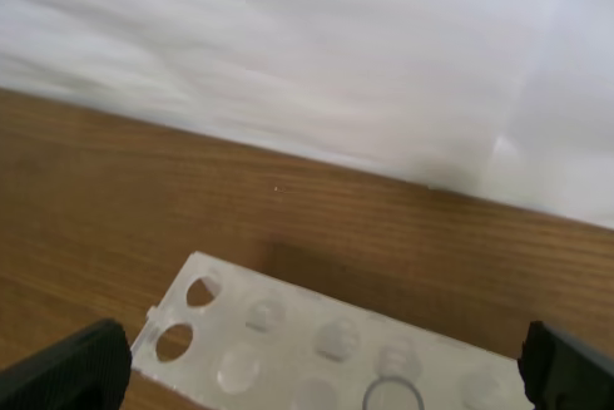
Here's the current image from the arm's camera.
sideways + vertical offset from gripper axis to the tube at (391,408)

2.4 cm to the right; 5.6 cm down

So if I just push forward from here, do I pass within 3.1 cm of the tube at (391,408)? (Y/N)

N

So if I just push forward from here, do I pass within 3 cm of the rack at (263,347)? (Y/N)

N

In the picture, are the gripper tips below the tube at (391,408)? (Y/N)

N

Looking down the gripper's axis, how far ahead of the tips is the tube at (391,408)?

about 2.5 cm

